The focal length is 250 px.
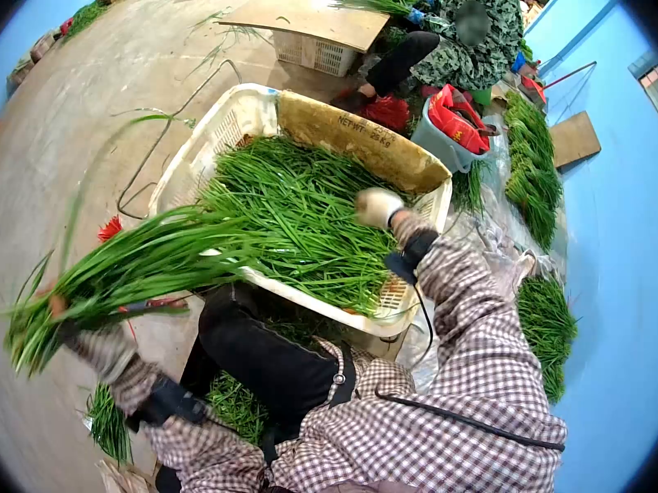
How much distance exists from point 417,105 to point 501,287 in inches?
38.81

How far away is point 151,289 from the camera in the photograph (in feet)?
0.755

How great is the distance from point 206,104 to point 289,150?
66.1 centimetres

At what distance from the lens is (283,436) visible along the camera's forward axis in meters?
0.368

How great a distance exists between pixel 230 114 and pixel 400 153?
1.644ft

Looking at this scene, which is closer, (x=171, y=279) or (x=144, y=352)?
(x=171, y=279)

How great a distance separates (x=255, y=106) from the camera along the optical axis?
690 millimetres

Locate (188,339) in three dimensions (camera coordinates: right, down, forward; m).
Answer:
(-0.331, 0.222, 0.502)

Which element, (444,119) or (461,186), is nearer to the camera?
(444,119)

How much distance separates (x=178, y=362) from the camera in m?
0.487

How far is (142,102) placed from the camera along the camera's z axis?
92.4 centimetres

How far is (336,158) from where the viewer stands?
748 mm

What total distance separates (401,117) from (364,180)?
503 millimetres

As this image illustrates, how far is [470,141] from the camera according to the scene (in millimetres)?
748

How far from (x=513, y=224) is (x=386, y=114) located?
85.0 centimetres

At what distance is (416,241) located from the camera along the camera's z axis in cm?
38.3

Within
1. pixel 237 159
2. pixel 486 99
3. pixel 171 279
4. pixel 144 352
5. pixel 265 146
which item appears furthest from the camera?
pixel 486 99

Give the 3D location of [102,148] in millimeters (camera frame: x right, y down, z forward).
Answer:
(-1187, -523, 841)

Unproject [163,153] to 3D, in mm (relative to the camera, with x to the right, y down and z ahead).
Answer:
(-715, -406, 867)

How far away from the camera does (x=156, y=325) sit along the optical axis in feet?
1.620

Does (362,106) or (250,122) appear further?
(362,106)

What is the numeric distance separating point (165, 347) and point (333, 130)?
2.351 ft

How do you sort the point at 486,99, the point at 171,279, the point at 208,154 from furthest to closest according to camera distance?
1. the point at 486,99
2. the point at 208,154
3. the point at 171,279
